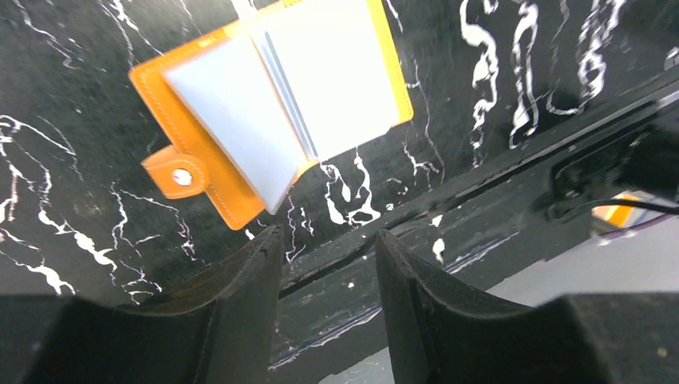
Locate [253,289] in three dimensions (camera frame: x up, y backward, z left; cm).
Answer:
(-2.6, -9.4, 2.3)

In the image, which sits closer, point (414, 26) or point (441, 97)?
point (414, 26)

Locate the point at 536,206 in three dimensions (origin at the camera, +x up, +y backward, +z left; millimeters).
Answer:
(-15, -351, -198)

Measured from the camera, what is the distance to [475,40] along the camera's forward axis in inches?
10.13

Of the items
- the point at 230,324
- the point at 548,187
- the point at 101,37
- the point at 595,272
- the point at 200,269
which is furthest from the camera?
the point at 595,272

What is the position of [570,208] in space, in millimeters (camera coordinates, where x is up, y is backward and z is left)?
(-17, -358, -237)

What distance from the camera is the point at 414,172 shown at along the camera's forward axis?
0.940 feet

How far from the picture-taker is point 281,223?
0.267 meters

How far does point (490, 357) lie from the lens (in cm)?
4.9

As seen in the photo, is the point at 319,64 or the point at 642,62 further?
the point at 642,62

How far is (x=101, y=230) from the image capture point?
0.226 m

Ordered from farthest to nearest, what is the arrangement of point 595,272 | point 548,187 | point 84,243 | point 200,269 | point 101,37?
point 595,272 > point 548,187 > point 200,269 > point 84,243 > point 101,37

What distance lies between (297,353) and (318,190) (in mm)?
166

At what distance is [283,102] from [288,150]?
31 millimetres

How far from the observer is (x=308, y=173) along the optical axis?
25.7 cm

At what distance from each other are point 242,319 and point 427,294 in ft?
0.144

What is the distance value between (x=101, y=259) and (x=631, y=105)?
471mm

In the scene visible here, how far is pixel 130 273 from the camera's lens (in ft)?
0.800

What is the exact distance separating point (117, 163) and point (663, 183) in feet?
1.442

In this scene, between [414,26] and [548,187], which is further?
[548,187]

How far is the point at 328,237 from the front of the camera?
0.935ft

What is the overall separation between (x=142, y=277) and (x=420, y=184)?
0.227m

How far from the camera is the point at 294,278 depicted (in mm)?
294
